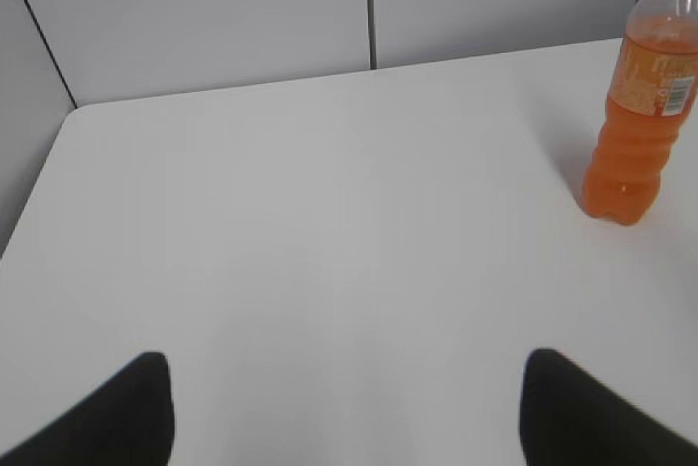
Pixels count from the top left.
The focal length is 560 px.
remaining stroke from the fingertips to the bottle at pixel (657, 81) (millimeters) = 322
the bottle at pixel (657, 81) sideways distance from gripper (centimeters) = 23 to the right
